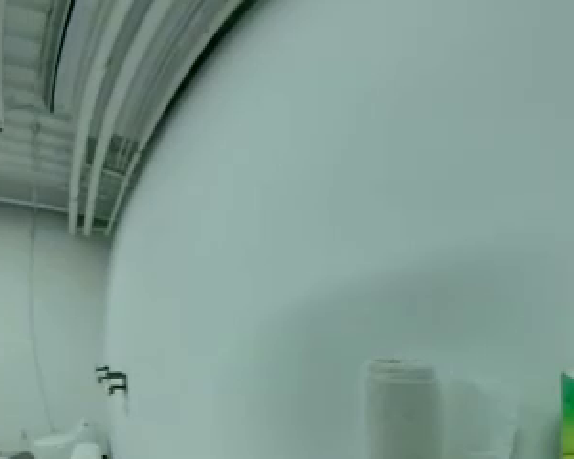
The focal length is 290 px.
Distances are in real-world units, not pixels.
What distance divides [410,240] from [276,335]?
0.206m

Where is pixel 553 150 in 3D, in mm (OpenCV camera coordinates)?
(176, -74, 156)

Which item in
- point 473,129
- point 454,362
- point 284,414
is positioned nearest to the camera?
point 454,362

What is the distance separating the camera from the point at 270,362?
346 millimetres

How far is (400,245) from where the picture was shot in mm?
239

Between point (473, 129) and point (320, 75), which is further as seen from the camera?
point (320, 75)

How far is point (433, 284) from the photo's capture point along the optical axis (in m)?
0.202

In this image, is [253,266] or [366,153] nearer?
[366,153]

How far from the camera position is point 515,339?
0.136 metres

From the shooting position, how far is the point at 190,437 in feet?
1.695

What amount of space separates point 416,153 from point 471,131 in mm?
54

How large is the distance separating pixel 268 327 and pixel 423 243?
228 millimetres

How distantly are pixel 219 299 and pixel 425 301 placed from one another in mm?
371

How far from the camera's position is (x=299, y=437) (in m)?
0.277

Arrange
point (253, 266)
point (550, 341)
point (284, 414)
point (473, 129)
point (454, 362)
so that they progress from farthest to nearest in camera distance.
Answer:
point (253, 266) → point (284, 414) → point (473, 129) → point (454, 362) → point (550, 341)

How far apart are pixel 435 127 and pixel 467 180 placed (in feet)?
0.233

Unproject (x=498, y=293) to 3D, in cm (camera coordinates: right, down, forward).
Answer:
(14.0, 3.5, 15.7)

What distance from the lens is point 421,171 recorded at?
0.247 metres

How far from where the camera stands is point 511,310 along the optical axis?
0.145 m

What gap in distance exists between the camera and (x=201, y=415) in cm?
48.1

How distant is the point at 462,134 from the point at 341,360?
235 millimetres

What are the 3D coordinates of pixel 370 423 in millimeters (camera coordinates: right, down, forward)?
(42, 112, 139)

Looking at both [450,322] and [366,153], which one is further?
[366,153]
